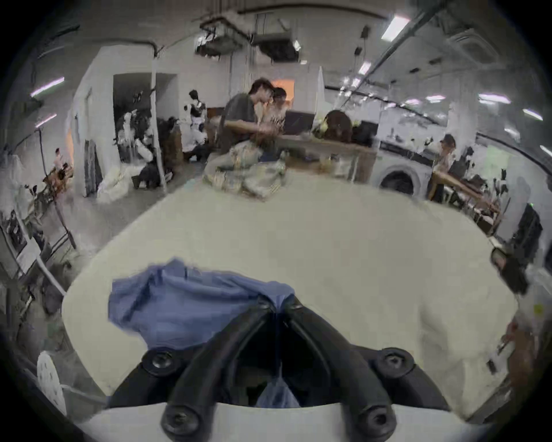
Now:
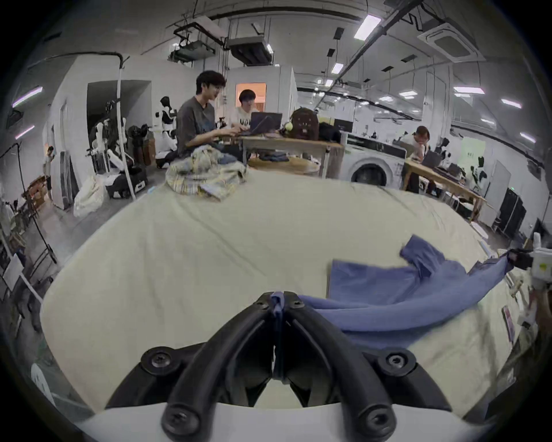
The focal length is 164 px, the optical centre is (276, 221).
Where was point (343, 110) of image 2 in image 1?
[369, 111]
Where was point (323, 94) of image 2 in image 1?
[349, 93]
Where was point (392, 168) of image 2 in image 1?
[420, 177]
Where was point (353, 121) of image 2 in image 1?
[379, 123]
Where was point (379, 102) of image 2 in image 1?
[405, 104]
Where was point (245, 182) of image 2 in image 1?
[285, 182]
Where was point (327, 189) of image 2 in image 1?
[362, 195]
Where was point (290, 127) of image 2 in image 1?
[324, 129]
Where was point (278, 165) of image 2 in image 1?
[308, 165]
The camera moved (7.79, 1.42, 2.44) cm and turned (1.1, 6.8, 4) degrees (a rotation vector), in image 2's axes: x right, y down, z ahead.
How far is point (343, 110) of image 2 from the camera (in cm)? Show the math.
In image 1: (369, 111)
Lens distortion: too large to triangulate
Depth by eye ≈ 599.0 cm
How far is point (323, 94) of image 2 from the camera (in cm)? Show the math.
In image 1: (349, 93)
Lens distortion: too large to triangulate
Depth by eye ≈ 572.8 cm
